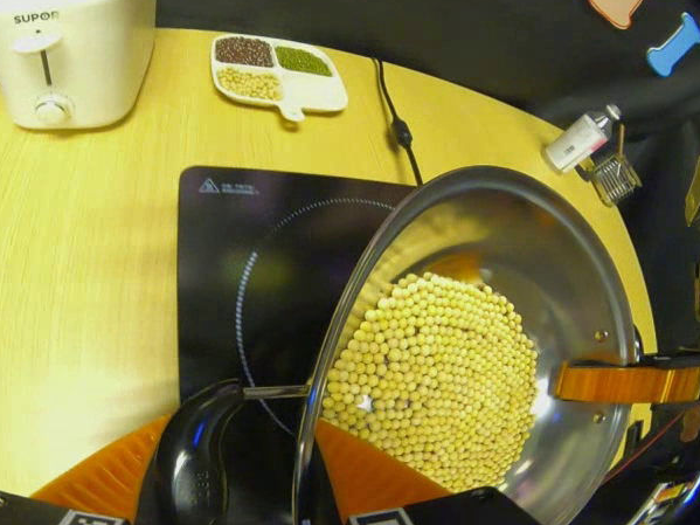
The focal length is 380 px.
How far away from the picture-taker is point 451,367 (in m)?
0.216

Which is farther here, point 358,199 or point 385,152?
point 385,152

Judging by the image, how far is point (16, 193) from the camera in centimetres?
20.0

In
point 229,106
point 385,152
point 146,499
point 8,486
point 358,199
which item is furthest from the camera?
point 385,152

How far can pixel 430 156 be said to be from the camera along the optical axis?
0.436 meters

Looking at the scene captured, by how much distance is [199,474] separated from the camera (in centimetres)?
9.3

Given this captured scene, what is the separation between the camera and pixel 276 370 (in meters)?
0.208

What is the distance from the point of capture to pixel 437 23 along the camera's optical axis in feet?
1.455

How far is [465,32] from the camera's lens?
0.462m

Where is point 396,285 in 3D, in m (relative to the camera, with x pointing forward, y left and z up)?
(0.217, -0.028, -0.015)

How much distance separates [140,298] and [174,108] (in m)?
0.221

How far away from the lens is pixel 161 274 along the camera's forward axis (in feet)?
0.760

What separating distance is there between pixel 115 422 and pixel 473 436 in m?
0.226

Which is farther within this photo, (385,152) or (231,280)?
(385,152)

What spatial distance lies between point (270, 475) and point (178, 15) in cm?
55.1

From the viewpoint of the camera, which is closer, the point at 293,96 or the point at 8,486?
the point at 8,486

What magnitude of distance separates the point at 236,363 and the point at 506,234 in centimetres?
18.4

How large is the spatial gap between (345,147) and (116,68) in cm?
23.9

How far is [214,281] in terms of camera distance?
21.3 cm

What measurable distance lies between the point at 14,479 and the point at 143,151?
0.309 m

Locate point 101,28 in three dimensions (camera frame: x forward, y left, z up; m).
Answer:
(0.168, 0.155, 0.191)

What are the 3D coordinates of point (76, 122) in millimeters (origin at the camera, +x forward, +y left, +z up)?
(233, 221, 141)

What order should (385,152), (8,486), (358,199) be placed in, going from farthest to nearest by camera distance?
1. (385,152)
2. (358,199)
3. (8,486)
